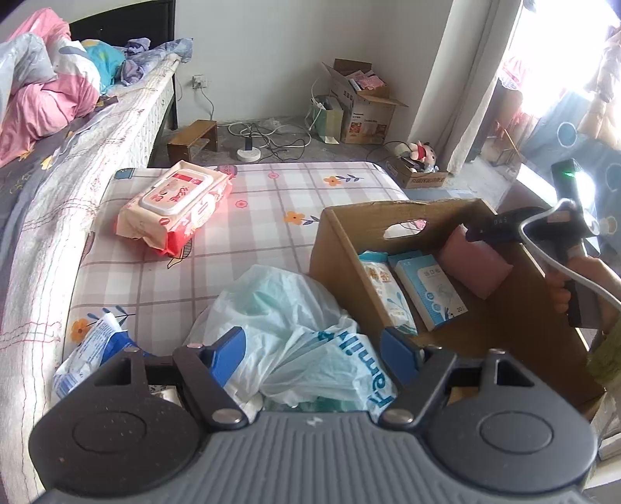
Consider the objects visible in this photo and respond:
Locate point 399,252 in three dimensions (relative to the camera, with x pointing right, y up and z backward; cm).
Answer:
(13.3, 1.7, -44.2)

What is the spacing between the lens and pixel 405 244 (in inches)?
17.11

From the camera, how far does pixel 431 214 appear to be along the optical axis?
0.401 m

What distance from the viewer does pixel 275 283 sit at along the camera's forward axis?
250 millimetres

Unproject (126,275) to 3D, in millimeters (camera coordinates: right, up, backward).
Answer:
(-265, -17, -342)

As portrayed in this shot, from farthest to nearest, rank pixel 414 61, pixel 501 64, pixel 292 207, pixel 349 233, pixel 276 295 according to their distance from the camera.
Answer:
pixel 414 61 → pixel 501 64 → pixel 292 207 → pixel 349 233 → pixel 276 295

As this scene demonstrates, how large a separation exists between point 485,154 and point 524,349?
7.254 ft

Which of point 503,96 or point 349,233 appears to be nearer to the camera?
point 349,233

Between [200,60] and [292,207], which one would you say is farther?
[200,60]

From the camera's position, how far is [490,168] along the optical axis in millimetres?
1874

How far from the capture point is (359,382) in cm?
18.0

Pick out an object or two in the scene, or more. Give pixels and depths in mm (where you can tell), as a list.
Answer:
- open cardboard box (404,205): 367 mm
- pink knobbly roll (477,267): 395 mm
- cotton swab pack (384,283): 369 mm
- bed (58,155)
- crumpled pale plastic bag (280,310): 233 mm
- blue-and-white pack (97,341): 234 mm

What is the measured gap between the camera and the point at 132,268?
1.150 ft

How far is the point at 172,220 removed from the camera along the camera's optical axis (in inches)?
13.99

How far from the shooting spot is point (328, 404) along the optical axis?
0.595 ft

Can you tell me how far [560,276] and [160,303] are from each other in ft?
1.585

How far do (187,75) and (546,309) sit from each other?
1908mm

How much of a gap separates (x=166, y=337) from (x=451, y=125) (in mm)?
1714
